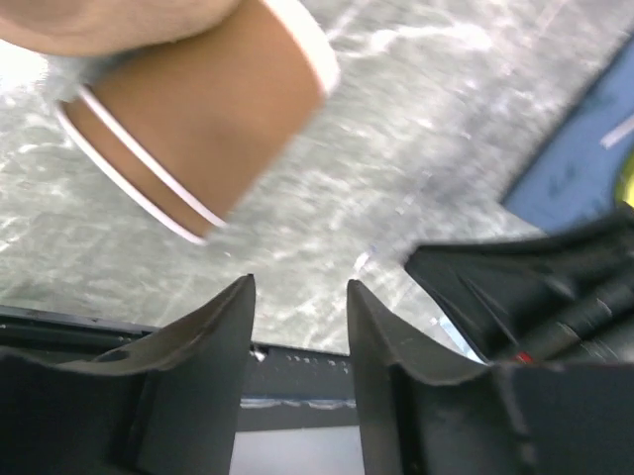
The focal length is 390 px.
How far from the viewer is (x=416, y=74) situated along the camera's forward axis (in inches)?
10.68

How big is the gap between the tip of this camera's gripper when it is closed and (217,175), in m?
0.06

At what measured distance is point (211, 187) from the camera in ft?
0.54

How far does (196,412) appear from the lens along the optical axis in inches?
2.94

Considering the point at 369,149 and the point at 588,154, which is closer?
the point at 369,149

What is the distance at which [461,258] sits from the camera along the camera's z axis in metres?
0.23

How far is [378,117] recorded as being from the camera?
278 millimetres

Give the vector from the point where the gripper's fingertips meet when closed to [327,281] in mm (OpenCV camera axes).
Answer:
(17, 20, 207)

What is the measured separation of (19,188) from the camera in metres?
0.21

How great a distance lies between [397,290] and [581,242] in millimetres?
217

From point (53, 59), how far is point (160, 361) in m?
0.18

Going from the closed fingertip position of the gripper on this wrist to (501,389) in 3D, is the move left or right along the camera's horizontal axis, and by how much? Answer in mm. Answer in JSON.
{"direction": "right", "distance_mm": 21}

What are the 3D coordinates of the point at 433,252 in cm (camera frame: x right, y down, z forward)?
(7.5, 0.8, 24.7)

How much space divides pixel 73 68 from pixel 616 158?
52.6 cm

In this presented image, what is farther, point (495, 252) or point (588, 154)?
point (588, 154)

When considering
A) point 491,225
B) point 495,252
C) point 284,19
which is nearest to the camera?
point 284,19

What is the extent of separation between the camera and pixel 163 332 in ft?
0.29

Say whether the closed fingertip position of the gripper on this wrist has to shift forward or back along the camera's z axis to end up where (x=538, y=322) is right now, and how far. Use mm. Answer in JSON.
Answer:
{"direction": "forward", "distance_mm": 54}

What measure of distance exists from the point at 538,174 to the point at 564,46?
0.12 meters

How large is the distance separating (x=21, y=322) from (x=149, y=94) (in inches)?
7.96

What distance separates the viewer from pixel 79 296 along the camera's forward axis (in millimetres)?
260

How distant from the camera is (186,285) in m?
0.29

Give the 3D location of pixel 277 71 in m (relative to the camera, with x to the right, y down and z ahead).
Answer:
(-0.016, -0.070, 0.160)

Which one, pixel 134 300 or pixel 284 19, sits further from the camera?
pixel 134 300

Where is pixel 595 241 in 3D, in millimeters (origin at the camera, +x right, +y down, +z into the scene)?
(148, 1, 202)

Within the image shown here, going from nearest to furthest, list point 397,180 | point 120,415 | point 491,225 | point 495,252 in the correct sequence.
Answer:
point 120,415 → point 495,252 → point 397,180 → point 491,225

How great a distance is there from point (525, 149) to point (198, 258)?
314 mm
